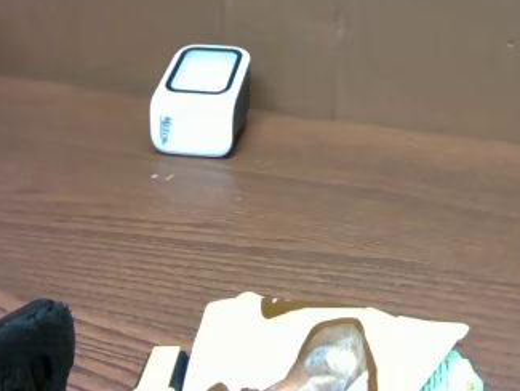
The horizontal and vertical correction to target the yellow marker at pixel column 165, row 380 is 8.3 cm left and 15.6 cm down.
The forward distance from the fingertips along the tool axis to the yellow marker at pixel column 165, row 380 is 12.1 cm.
